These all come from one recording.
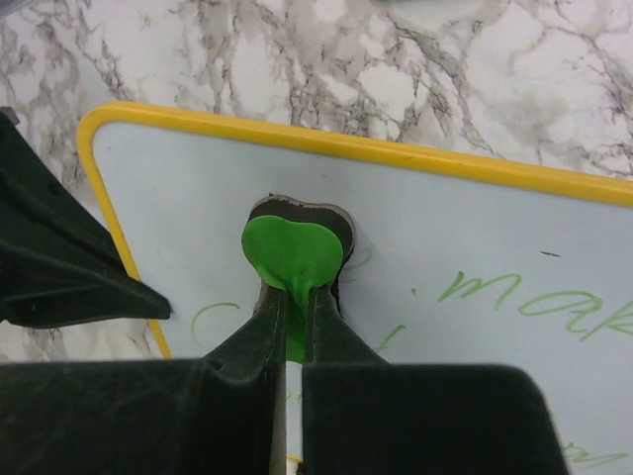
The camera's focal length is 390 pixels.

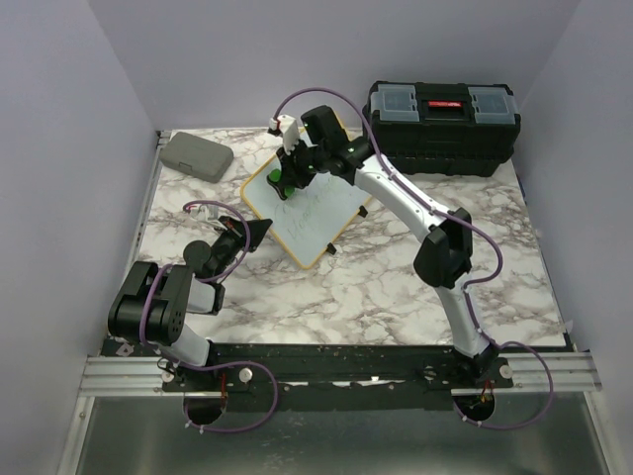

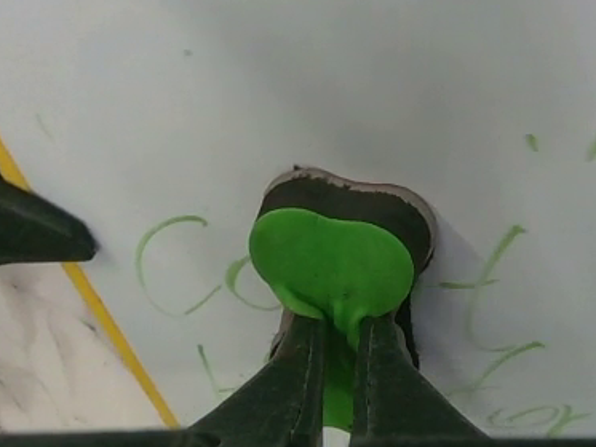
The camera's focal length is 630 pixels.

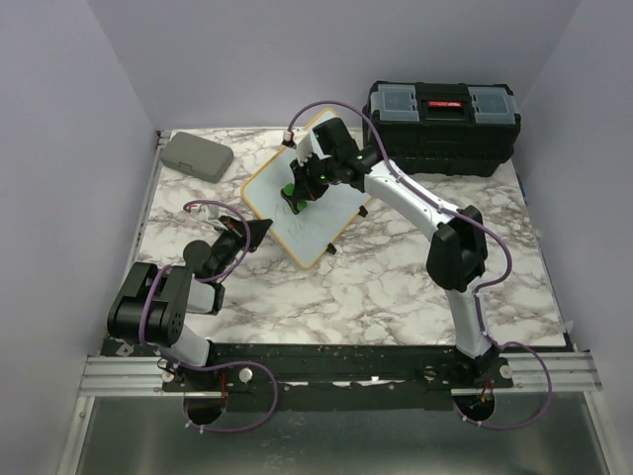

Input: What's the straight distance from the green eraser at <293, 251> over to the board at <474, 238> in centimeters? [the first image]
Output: Approximately 6.3cm.
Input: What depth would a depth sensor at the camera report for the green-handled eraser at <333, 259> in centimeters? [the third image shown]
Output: About 12.5cm.
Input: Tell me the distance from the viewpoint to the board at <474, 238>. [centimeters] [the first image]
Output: It's roughly 13.3cm from the lens.
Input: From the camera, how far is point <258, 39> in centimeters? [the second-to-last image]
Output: I'd say 11.9cm.
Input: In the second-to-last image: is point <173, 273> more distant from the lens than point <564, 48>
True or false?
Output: True
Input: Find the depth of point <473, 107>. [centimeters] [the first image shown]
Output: Point <473, 107> sits about 33.4cm away.
